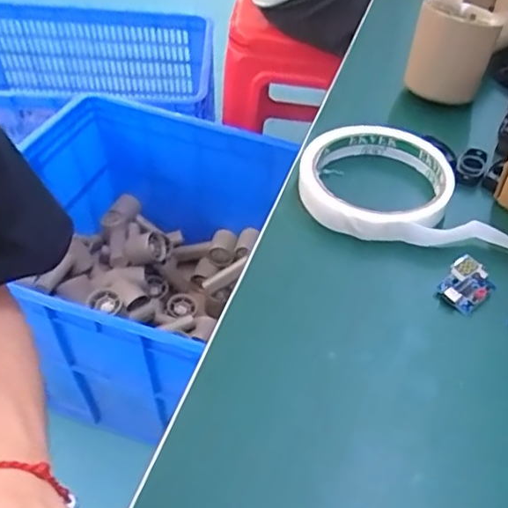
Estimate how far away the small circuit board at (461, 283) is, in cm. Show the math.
Edges: (482, 264), (450, 307)
True span ≈ 2.8 cm
Span in pixels = √((482 − 450)² + (307 − 264)²) = 54 px
Focal length ≈ 570 px
Distance from the camera = focal length × true span ÷ span in pixels = 570 × 2.8 ÷ 54 = 29.6 cm
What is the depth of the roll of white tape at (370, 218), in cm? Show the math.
Edges: (297, 181), (454, 181)
True span ≈ 9.5 cm
Span in pixels = 454 − 297 = 157 px
Distance from the camera = focal length × true span ÷ span in pixels = 570 × 9.5 ÷ 157 = 34.5 cm
